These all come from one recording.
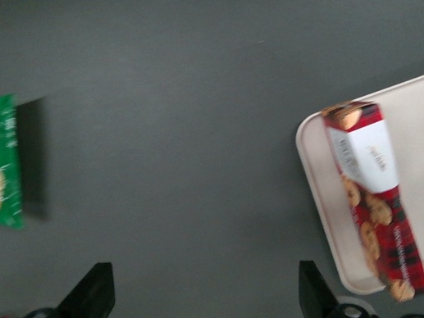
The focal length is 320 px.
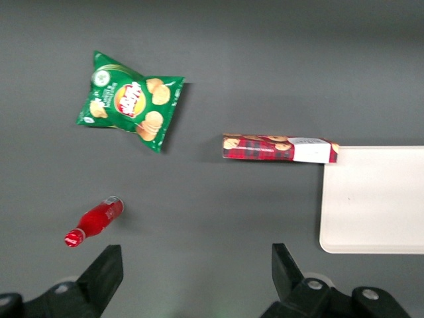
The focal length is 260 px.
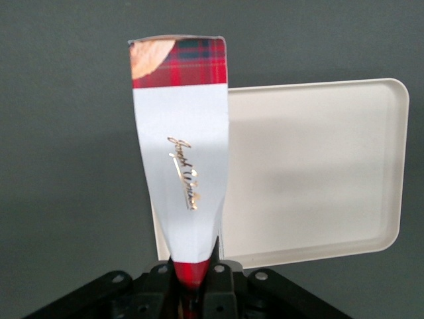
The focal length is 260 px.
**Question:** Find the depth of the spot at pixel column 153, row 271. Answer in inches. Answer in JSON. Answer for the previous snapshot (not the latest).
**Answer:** {"answer_in": 25.8}

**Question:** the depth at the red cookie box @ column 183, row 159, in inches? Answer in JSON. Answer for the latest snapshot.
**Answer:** {"answer_in": 4.3}

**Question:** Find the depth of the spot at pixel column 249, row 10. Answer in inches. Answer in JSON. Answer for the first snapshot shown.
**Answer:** {"answer_in": 15.4}

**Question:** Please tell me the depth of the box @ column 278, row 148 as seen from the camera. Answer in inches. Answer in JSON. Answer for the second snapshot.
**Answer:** {"answer_in": 20.2}

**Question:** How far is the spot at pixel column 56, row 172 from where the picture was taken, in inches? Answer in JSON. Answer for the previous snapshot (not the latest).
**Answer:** {"answer_in": 24.4}

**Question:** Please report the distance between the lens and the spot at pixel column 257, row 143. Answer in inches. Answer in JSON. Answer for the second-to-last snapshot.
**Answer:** {"answer_in": 20.3}

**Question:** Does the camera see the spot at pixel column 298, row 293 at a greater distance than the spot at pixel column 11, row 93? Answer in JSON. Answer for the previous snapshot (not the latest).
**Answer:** {"answer": false}

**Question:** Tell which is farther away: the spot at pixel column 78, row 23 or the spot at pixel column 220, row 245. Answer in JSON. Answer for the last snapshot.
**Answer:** {"answer": "spot at pixel column 220, row 245"}

